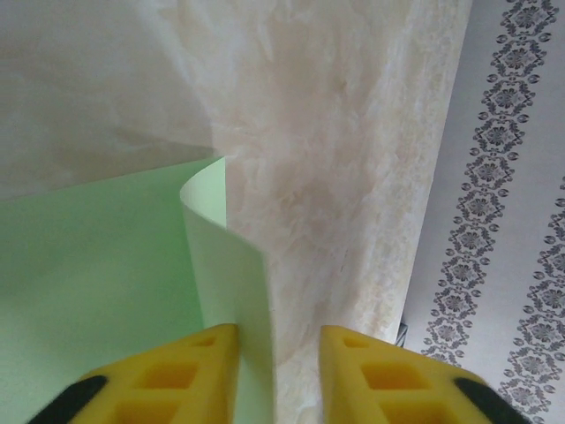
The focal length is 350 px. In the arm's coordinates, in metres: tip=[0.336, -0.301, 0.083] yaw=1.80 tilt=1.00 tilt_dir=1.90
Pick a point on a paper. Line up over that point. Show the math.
Paper: at (99, 284)
Spot straight below the gripper: (128, 272)
Gap right in the picture ≈ -0.011 m
Gap up in the picture ≈ 0.001 m
Picture right, in the arm's axes = (cos(yaw), sin(yaw)) = (cos(1.80), sin(1.80)) = (-0.227, 0.974)
Picture up, in the arm's axes = (-sin(yaw), cos(yaw)) = (-0.974, -0.227)
Move = gap right * picture right + gap up * picture up = -0.011 * (-0.227, 0.974) + 0.001 * (-0.974, -0.227) = (0.002, -0.011) m
Target = tip + move = (0.336, -0.301) + (0.002, -0.011) = (0.338, -0.312) m
Distance to move = sqrt(0.002^2 + (-0.011)^2) = 0.011 m
Lined up before moving (within 0.02 m)? 0.011 < 0.02, so yes
